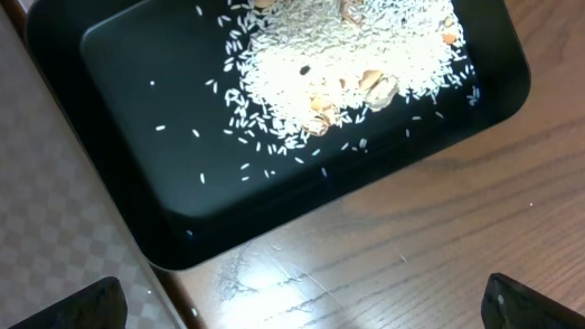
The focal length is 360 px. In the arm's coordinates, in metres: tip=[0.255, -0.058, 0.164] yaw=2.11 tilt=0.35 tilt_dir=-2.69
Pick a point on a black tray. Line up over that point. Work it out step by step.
Black tray: pixel (122, 16)
Spot straight below the gripper: (289, 203)
Offset right in the image ~ -0.118 m
Offset up in the image ~ 0.131 m
Image right, in the arm's axes = (cos(yaw), sin(yaw)) = (cos(2.11), sin(2.11)) = (-0.513, 0.858)
Image up, in the arm's axes = (-sin(yaw), cos(yaw)) = (-0.858, -0.513)
Move = offset right * image right + offset up * image up = -0.118 * (-0.513, 0.858) + 0.131 * (-0.858, -0.513) = (-0.052, -0.168) m
Target = tip + move = (0.255, -0.058) + (-0.052, -0.168) = (0.203, -0.226) m
Length of the move = sqrt((-0.052)**2 + (-0.168)**2) = 0.176 m
Lined up to begin with (within 0.02 m)? 0.176 >= 0.02, so no
